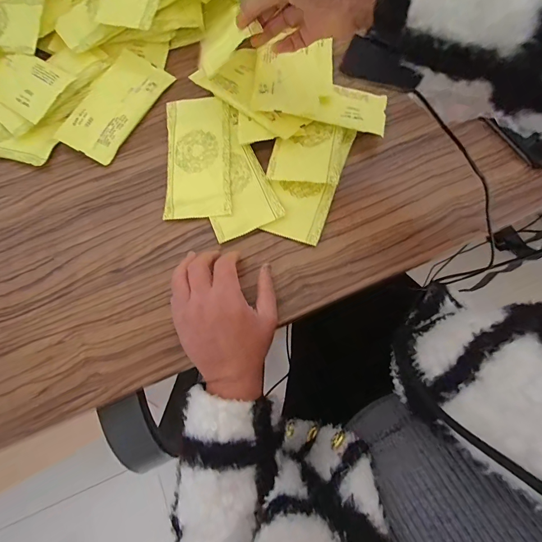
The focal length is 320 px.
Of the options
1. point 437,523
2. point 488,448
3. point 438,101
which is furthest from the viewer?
point 438,101

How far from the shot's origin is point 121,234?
399mm

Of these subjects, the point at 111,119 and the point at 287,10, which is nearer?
the point at 287,10

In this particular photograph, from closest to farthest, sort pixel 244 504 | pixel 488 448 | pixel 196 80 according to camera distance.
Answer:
pixel 488 448 < pixel 244 504 < pixel 196 80

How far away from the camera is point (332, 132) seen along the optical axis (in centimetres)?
40.5

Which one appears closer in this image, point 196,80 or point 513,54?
point 513,54

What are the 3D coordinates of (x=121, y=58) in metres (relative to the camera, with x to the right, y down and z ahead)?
(-0.220, -0.314, 0.472)

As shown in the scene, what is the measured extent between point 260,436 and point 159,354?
0.490 ft

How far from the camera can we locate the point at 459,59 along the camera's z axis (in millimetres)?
233

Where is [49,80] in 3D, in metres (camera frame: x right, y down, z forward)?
(-0.305, -0.261, 0.440)

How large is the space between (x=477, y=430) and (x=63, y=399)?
366mm

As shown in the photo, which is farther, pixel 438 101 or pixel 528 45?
pixel 438 101

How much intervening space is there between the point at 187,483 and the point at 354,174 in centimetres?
38.7

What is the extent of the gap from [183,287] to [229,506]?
0.204 metres

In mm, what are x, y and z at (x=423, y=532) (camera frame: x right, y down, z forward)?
(96, 165, 202)

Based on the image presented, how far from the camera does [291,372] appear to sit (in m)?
0.571

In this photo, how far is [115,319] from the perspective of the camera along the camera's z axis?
360 millimetres

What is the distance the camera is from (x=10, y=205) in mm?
414

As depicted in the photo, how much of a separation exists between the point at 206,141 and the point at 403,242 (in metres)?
0.277

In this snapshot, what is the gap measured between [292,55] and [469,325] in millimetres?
330

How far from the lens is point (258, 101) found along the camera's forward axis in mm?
394

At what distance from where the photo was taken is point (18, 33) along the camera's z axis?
46.4cm

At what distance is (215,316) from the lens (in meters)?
0.300
